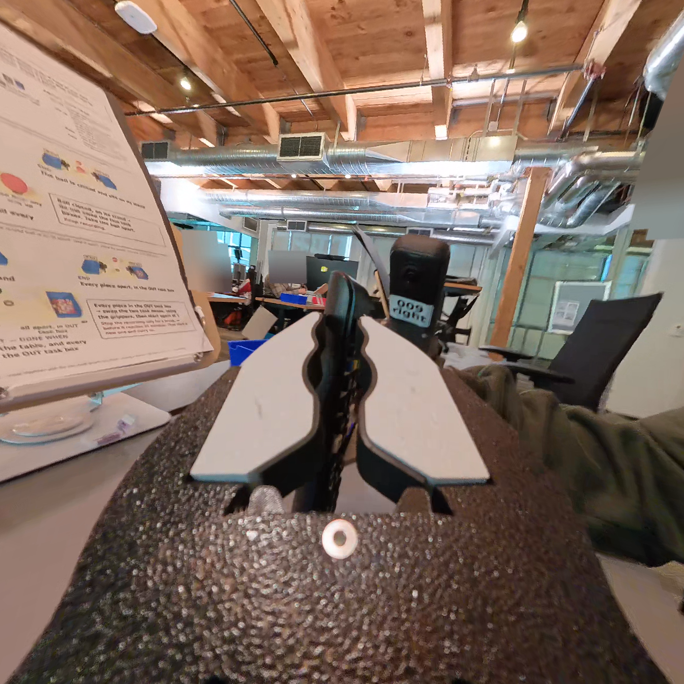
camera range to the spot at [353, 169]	3.83 m
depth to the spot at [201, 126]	4.55 m
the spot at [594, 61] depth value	2.12 m
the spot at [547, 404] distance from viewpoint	0.29 m
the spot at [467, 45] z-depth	2.77 m
